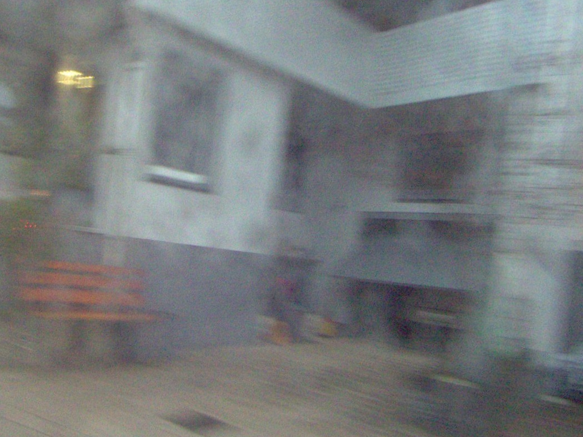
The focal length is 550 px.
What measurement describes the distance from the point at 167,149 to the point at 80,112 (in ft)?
3.70

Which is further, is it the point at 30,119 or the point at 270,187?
the point at 270,187

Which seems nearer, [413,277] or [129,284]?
[129,284]

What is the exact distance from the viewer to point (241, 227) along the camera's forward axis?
757 cm

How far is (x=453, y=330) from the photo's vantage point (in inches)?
394

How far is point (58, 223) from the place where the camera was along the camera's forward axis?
5.34m

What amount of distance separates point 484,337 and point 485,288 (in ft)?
1.52

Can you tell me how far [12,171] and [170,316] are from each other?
273cm

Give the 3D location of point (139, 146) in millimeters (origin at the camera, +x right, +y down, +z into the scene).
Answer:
(-1786, -827, 6328)

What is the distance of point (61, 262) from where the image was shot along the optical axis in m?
5.37

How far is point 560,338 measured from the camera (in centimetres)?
852

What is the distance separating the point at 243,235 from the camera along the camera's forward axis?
25.0ft

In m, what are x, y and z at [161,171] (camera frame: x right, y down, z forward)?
(-1.61, -0.56, 6.69)

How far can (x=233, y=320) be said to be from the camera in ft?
24.6

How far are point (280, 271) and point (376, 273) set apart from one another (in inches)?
75.8

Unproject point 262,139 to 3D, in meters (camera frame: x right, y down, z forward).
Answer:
(-0.42, -1.06, 7.83)

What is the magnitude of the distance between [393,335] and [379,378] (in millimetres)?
4335

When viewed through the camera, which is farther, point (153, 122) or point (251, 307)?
point (251, 307)

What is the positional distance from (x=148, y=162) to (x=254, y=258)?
2139 millimetres

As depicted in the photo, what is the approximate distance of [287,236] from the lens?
34.3ft

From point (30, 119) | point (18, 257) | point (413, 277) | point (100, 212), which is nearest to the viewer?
point (18, 257)

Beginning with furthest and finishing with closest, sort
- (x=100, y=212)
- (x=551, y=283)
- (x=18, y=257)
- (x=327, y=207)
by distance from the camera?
1. (x=327, y=207)
2. (x=551, y=283)
3. (x=100, y=212)
4. (x=18, y=257)

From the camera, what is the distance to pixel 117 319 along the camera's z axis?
557 cm
